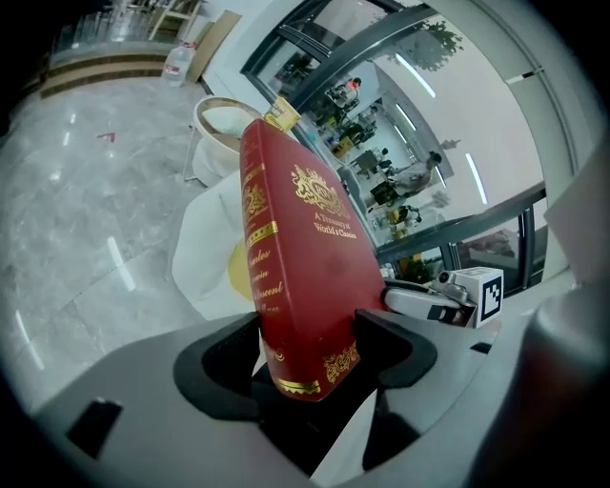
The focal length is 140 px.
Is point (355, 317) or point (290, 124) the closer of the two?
point (355, 317)

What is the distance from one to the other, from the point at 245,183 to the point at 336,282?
9.1 cm

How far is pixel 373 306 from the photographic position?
112 mm

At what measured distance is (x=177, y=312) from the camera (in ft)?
1.752

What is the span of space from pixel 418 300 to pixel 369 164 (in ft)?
14.647

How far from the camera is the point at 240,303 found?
624mm

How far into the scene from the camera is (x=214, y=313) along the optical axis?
53.1cm

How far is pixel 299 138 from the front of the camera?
1.122 m

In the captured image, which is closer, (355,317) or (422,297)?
(355,317)

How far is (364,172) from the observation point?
366.8 cm

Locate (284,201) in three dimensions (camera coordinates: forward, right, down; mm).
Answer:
(84, -12, -25)

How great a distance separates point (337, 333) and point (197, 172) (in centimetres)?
108.4

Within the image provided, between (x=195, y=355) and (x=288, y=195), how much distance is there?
0.091 m

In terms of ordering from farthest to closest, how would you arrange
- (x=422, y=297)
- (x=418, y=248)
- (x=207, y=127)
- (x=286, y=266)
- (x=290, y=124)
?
(x=418, y=248) → (x=290, y=124) → (x=207, y=127) → (x=422, y=297) → (x=286, y=266)

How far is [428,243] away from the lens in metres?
0.935

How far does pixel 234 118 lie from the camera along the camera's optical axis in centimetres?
48.1

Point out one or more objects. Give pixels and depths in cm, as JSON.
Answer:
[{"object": "book", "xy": [300, 256], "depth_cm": 7.9}]

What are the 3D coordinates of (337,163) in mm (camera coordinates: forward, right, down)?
(1589, 412, -969)
